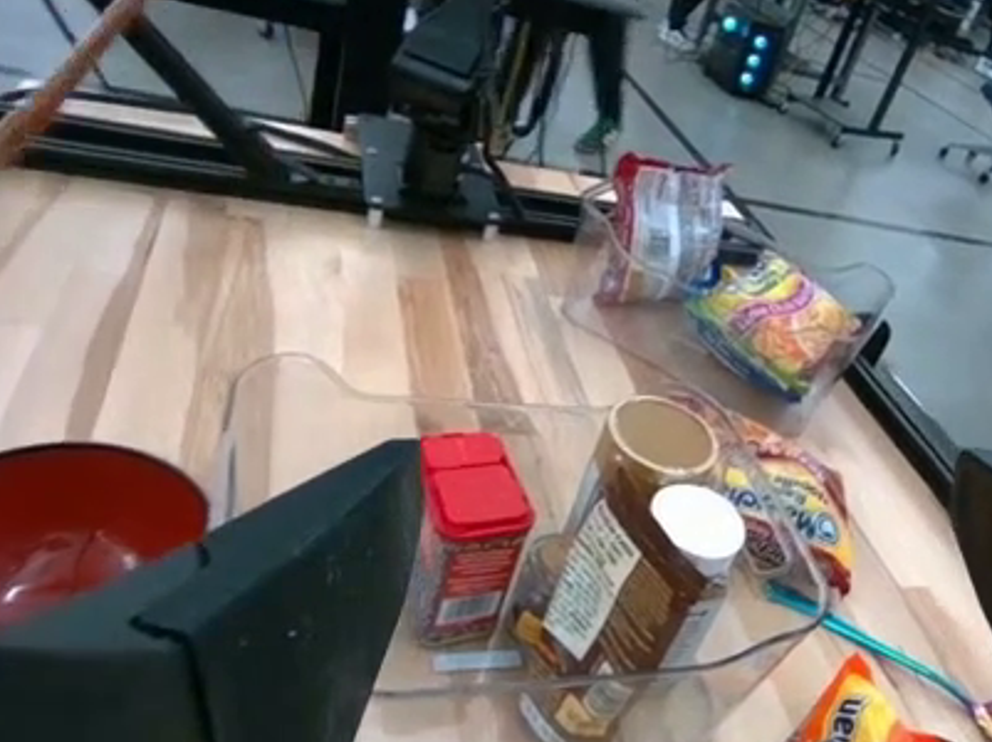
Were the white cap near (x=693, y=510) and the red-lidded jar swapped, would the camera then see the white cap near (x=693, y=510) to the left or right of the red-lidded jar?
left
If the white cap near (x=693, y=510) and the red-lidded jar traded places, would the white cap near (x=693, y=510) then be on the right or left of the red-lidded jar in the photo?
left
